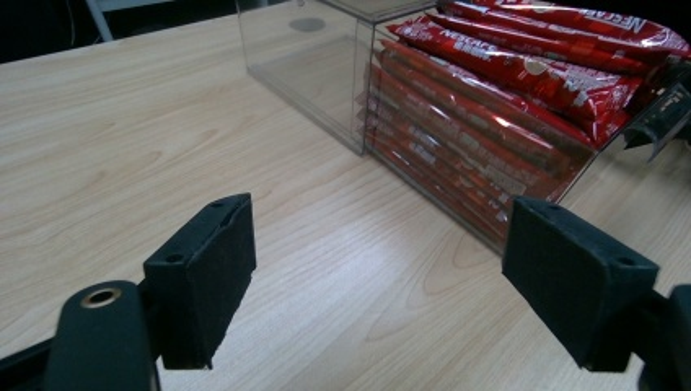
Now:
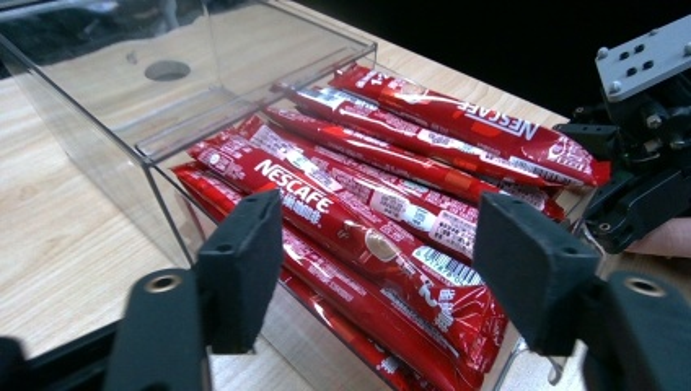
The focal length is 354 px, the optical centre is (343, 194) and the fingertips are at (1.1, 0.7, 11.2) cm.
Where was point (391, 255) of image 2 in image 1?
[542, 69]
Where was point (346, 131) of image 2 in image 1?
[492, 25]
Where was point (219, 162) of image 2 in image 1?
[411, 31]
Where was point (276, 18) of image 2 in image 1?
out of view
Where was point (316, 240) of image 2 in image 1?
[484, 73]
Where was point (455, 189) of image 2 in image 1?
[578, 57]
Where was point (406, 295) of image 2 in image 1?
[549, 93]
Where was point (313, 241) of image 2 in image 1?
[481, 75]
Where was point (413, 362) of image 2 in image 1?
[554, 126]
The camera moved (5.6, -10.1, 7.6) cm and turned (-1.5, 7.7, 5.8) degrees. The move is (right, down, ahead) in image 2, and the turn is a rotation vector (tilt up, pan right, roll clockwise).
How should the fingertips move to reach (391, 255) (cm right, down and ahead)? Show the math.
Match in image 1: (542, 69)
Lens distortion: small
With the camera's turn undone = (542, 69) rotated by (1.5, -7.7, -5.8) degrees = (472, 50)
Parallax in y = 50 - 255 = -205 px
Pixels from centre = 50 - 194 = -144 px
Depth = (focal length · move down - pixels from centre · move ahead) / parallax = (354 · (-10.1) - (-144) · 7.6) / (-205) = (-3575.4 - (-1094.4)) / (-205) = -2481 / (-205) = 12.1 cm
Right of the camera = (x - centre x) · depth / focal length = (391 - 343) · 12.1 / 354 = 1.6 cm
Down from the camera = (y - centre y) · depth / focal length = (255 - 194) · 12.1 / 354 = 2.1 cm
From the fingertips = (right, down, depth) - fingertips = (1.6, 2.1, 12.1) - (1.1, 0.7, 11.2) = (0.5, 1.4, 0.9) cm
Between the fingers? maybe
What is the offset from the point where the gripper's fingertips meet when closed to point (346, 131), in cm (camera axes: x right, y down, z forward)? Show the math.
Match in image 1: (492, 25)
Lens distortion: small
With the camera's turn undone = (492, 25) rotated by (1.5, -7.7, -5.8) degrees = (423, 9)
Parallax in y = 9 - 131 = -122 px
Pixels from centre = 9 - 194 = -185 px
Depth = (focal length · move down - pixels from centre · move ahead) / parallax = (354 · (-10.1) - (-185) · 7.6) / (-122) = (-3575.4 - (-1406)) / (-122) = -2169.4 / (-122) = 17.8 cm
Right of the camera = (x - centre x) · depth / focal length = (346 - 343) · 17.8 / 354 = 0.2 cm
Down from the camera = (y - centre y) · depth / focal length = (131 - 194) · 17.8 / 354 = -3.2 cm
From the fingertips = (right, down, depth) - fingertips = (0.2, -3.2, 17.8) - (1.1, 0.7, 11.2) = (-0.9, -3.9, 6.6) cm
Between the fingers? no
